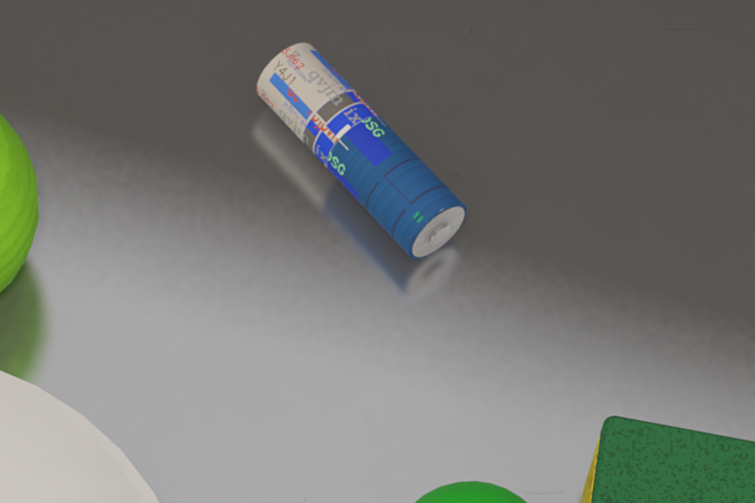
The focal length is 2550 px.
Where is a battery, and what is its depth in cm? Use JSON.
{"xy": [361, 150], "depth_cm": 71.4}
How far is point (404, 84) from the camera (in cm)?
75.3
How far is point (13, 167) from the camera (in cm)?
66.7
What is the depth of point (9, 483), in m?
0.653
